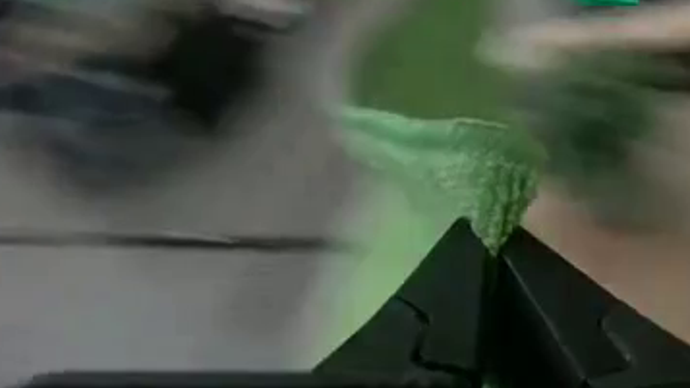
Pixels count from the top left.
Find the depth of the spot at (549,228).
0.529m or so.
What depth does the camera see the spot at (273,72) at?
3.323m or so.
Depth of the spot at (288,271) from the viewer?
2.199m, roughly.
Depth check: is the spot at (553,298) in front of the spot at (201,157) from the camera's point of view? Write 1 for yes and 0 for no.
1
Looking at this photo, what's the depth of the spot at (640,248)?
It's 0.459m away.
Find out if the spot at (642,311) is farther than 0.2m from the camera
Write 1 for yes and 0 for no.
1
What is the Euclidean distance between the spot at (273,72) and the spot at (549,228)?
The distance is about 2.923m.
